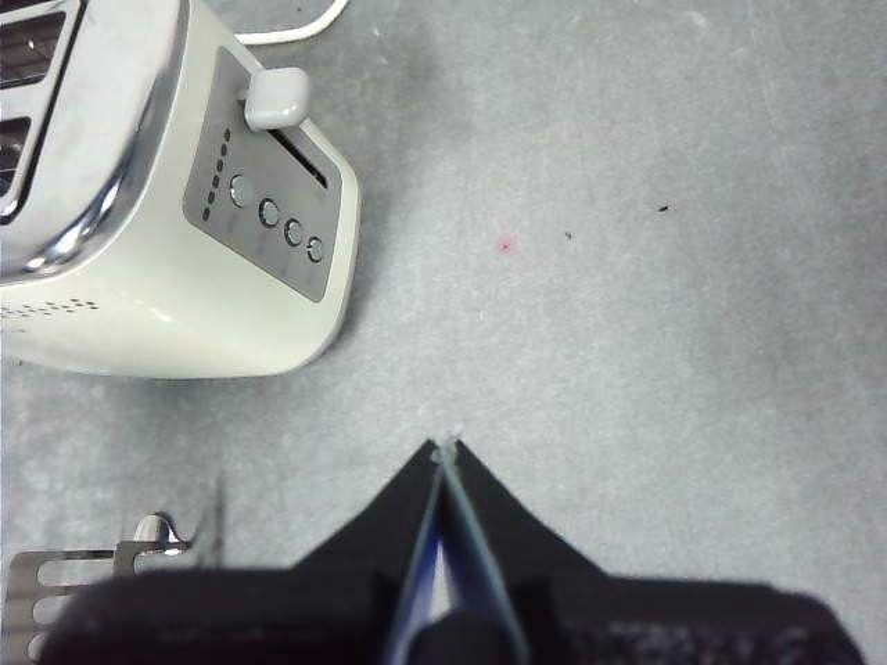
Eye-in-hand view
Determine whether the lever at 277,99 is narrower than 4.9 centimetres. yes
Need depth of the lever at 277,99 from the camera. 26.5 centimetres
